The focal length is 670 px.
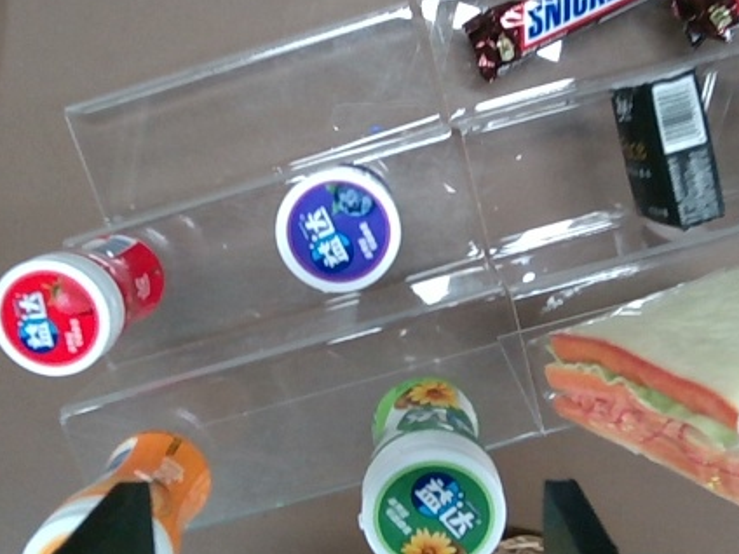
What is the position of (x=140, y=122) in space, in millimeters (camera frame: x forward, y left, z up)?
(458, 155, 105)

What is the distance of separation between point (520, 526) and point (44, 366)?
356 mm

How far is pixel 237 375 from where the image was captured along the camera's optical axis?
334mm

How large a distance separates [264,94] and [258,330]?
163 millimetres

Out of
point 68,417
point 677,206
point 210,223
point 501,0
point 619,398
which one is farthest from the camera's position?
point 210,223

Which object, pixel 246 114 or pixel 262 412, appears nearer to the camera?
pixel 262 412

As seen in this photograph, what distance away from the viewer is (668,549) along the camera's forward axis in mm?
502

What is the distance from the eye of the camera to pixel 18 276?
0.997 ft

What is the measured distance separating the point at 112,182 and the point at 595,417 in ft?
1.144

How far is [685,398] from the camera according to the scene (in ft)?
0.794

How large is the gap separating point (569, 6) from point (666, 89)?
115 millimetres

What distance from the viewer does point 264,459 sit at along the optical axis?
343 millimetres

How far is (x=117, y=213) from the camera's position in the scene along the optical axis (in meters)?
0.472

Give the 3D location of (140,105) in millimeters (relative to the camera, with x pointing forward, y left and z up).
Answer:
(456, 155, 116)

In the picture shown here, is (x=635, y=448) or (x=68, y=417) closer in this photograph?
(x=635, y=448)

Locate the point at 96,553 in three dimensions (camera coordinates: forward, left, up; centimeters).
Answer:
(11.6, 4.6, -4.7)

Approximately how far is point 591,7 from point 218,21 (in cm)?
23.9

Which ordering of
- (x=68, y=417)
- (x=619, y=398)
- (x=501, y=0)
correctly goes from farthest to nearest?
(x=501, y=0)
(x=68, y=417)
(x=619, y=398)

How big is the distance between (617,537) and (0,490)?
1.523 ft

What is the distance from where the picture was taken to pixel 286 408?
0.338m

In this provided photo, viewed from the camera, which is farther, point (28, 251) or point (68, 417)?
point (28, 251)

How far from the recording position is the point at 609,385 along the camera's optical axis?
283 millimetres

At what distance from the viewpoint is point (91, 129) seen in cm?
46.1
